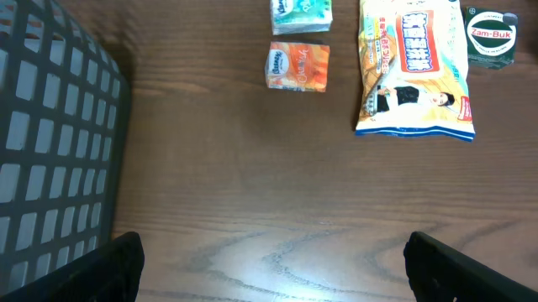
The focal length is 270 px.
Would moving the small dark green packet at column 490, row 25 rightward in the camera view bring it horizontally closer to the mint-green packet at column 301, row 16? no
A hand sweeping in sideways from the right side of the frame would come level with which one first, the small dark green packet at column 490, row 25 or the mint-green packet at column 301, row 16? the small dark green packet
